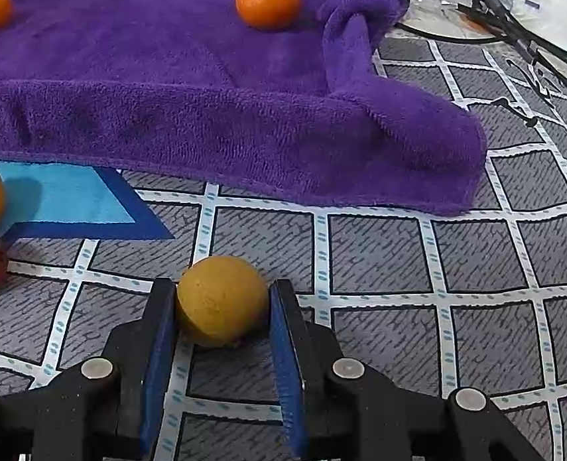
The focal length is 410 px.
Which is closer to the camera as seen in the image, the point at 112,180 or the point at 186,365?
the point at 186,365

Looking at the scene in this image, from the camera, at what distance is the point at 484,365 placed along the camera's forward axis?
0.402 feet

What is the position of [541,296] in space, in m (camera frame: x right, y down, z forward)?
(0.102, 0.028, 0.136)

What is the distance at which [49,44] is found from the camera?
21.5 cm

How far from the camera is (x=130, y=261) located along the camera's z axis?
0.452 ft

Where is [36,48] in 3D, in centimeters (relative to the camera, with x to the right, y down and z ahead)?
(-15.9, -11.7, 21.2)

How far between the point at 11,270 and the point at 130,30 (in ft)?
0.58

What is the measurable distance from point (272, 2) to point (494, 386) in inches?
8.87

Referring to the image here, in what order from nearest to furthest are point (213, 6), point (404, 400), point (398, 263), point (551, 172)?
point (404, 400) → point (398, 263) → point (551, 172) → point (213, 6)

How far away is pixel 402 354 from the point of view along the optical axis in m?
0.12

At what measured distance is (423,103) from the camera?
0.478 feet

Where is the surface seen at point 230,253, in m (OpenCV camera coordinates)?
(-0.019, 0.008, 0.144)

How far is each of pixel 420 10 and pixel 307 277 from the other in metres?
0.27

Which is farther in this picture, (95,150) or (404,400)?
(95,150)

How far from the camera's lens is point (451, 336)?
0.13 metres

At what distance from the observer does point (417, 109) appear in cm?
14.4

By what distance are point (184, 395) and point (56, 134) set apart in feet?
0.39

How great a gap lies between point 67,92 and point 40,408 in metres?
0.12

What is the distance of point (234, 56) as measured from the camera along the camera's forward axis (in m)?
0.21

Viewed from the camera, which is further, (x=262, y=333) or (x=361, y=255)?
(x=361, y=255)

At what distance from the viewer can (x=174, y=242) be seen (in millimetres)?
144

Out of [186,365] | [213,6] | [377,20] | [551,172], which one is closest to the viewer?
[186,365]

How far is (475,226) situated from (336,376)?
0.352ft
